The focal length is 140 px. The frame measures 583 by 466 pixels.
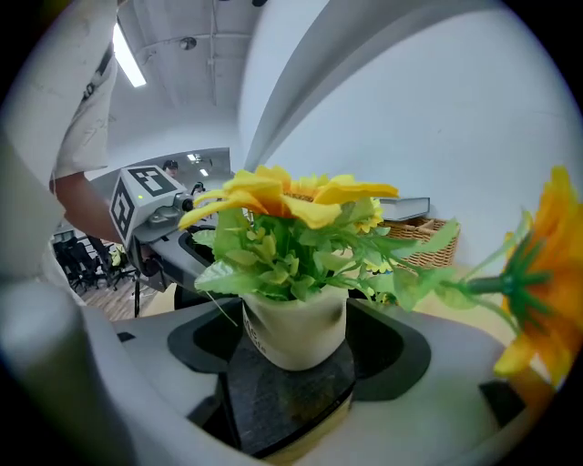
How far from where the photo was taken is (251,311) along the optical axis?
8.1 centimetres

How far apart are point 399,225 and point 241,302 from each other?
28.0cm

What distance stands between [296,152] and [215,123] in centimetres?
286.2

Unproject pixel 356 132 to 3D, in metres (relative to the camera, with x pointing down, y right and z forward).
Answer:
(-0.337, 0.219, 0.388)

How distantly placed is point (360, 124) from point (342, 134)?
8.6cm

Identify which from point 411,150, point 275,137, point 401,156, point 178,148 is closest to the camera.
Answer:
point 411,150

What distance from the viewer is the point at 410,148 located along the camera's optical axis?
25.5 cm

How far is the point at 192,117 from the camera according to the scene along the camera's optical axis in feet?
6.689

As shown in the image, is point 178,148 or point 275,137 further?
point 178,148

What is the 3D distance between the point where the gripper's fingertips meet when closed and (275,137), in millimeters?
1273

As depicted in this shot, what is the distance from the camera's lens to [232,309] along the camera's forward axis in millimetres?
71

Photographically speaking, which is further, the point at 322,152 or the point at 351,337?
the point at 322,152

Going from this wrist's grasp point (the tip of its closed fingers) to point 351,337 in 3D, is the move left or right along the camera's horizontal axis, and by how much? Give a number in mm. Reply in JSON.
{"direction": "right", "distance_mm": 43}

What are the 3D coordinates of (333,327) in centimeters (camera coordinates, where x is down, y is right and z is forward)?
(6.7, 2.9, 8.2)

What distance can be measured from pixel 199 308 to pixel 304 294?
0.059 metres

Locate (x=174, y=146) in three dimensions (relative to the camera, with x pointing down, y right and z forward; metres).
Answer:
(-1.710, -2.400, 2.030)

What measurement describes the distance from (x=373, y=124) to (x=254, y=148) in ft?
4.415

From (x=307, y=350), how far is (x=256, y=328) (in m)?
0.039

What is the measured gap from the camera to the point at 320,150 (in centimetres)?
58.9

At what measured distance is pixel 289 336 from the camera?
0.076 metres

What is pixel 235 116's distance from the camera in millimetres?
2376

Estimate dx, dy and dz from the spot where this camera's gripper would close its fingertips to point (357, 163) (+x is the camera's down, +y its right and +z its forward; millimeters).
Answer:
(-287, 232, 318)

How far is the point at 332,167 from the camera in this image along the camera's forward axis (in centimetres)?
53.9

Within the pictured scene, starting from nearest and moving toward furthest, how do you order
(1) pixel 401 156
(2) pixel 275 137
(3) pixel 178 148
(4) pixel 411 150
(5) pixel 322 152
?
(4) pixel 411 150
(1) pixel 401 156
(5) pixel 322 152
(2) pixel 275 137
(3) pixel 178 148

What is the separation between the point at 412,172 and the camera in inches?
10.66

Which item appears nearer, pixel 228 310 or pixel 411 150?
pixel 228 310

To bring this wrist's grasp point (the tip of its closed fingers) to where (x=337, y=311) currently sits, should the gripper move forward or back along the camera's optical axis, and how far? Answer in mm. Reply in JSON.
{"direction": "back", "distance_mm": 25}
